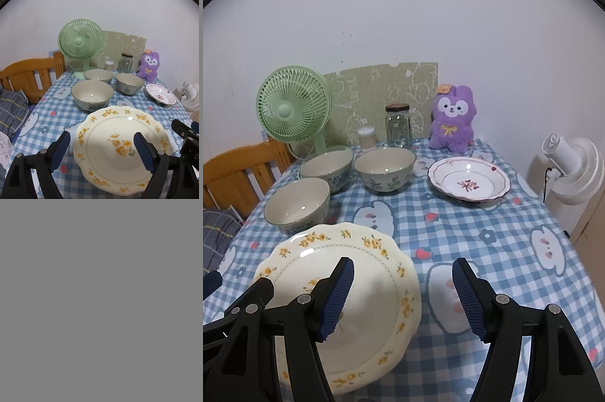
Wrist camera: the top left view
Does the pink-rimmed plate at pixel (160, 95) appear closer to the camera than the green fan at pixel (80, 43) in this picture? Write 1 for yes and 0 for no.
0

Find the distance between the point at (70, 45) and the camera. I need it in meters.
0.36 meters.

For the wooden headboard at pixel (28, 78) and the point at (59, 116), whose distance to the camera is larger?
The wooden headboard at pixel (28, 78).

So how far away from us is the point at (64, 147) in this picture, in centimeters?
9 centimeters.

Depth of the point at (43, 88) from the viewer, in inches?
29 inches.

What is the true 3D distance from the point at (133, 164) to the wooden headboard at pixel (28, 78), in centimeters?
92 centimeters.

